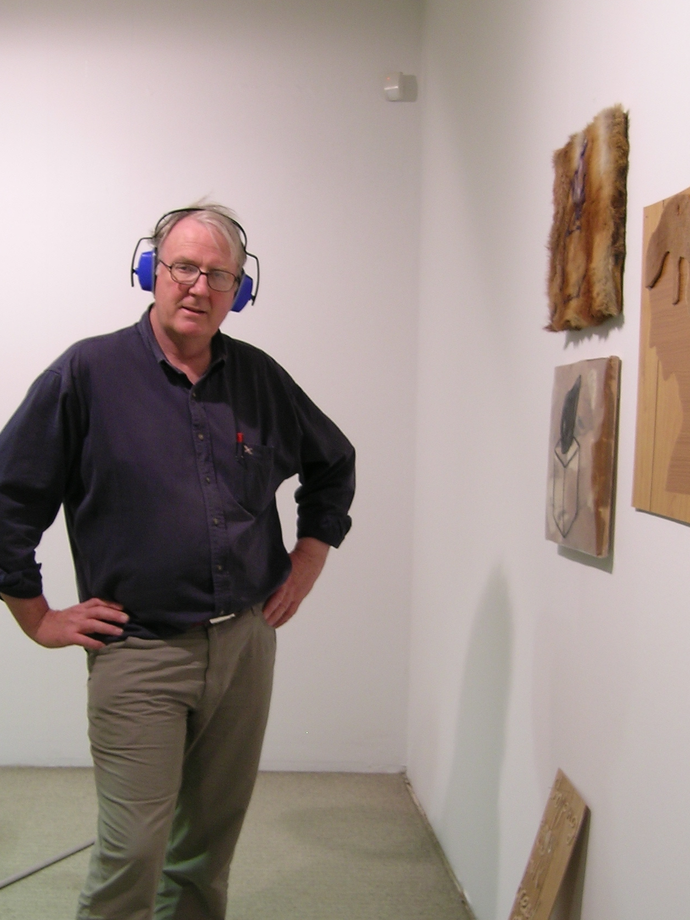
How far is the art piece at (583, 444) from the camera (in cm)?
223.3
